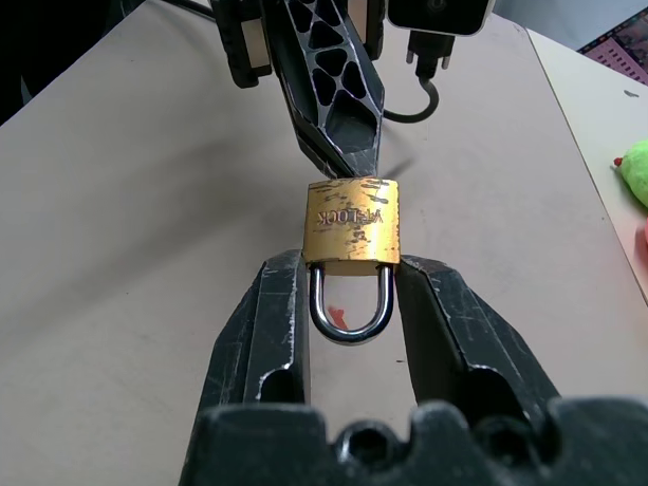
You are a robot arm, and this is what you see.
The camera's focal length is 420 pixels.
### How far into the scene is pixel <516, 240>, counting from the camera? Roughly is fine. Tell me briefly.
Roughly 280 millimeters.

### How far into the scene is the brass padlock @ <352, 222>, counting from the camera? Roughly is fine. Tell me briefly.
Roughly 107 millimeters.

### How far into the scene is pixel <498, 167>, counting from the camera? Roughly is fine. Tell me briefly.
Roughly 328 millimeters.

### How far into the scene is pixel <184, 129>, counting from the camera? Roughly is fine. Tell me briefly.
Roughly 228 millimeters.

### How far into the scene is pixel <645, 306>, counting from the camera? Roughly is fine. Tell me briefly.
Roughly 292 millimeters.

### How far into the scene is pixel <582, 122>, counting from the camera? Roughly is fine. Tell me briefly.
Roughly 446 millimeters.

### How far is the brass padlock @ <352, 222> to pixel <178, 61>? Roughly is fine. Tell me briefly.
Estimated: 211 millimeters.

